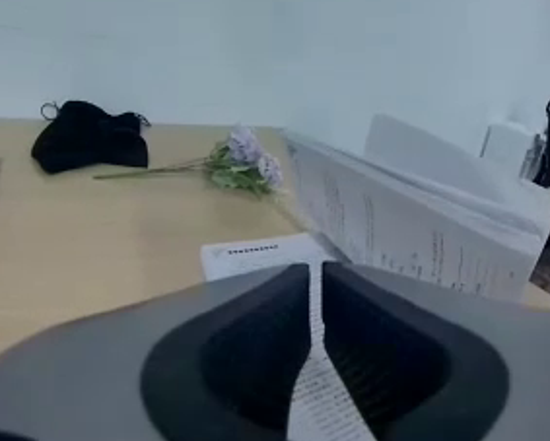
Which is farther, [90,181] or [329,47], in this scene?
[329,47]

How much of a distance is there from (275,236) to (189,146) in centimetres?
35.5

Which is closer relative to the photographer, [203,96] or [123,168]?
[123,168]

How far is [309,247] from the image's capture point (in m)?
0.375

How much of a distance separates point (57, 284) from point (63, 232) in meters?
0.087

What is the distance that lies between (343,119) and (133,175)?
2.508 ft

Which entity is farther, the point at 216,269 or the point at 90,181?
the point at 90,181

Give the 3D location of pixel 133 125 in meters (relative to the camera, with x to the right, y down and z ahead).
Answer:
(-0.340, -0.206, 0.640)

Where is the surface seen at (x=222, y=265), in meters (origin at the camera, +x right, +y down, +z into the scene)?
(-0.058, 0.050, 0.338)

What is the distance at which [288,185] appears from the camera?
0.546 metres

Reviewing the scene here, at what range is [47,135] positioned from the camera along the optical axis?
490 mm

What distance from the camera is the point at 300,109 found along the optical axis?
2.944 ft

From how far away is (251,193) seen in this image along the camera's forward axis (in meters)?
0.499

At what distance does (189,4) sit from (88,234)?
1.980ft

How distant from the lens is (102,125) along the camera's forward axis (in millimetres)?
546

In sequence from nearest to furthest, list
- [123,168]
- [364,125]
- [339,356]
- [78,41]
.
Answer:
[339,356]
[123,168]
[78,41]
[364,125]

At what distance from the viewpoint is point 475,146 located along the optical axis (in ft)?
5.139

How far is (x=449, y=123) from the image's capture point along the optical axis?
1316 millimetres

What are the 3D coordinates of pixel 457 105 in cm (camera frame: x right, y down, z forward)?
(96.8, -55.6, 128.3)

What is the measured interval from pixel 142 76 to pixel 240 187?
43.0cm

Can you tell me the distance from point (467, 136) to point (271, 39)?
1375 millimetres

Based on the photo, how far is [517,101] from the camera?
1.643m

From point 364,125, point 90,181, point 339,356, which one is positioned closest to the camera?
point 339,356
